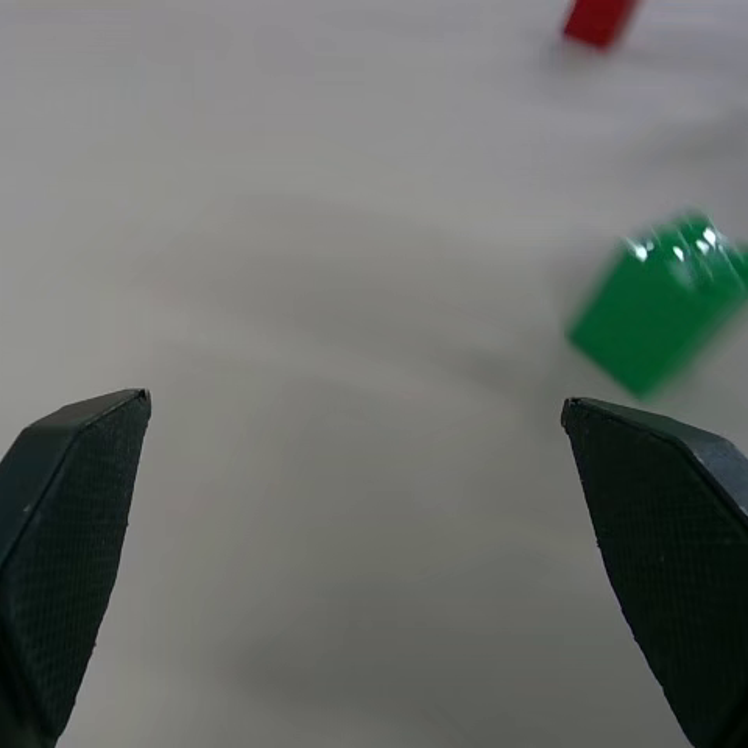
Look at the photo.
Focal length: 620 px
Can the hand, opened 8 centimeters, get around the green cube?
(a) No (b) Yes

(b)

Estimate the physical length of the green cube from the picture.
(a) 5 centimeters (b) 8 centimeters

(a)

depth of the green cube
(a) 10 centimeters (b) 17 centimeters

(b)

